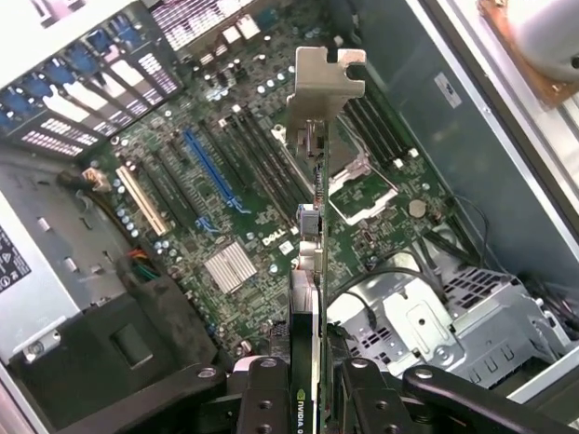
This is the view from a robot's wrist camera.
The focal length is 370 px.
> Tell me if pixel x=448, y=398 is farther away than pixel x=127, y=245. Answer yes or no.
No.
> Tell me if pixel x=365, y=386 is farther away than pixel x=87, y=246. Answer yes or no.
No.
> Tell me if pixel x=102, y=308 is farther away than pixel x=177, y=188. Answer yes or no.
No.
> Estimate the camera's range to pixel x=279, y=274. Reply in plain English.
It's 40.9 cm away.
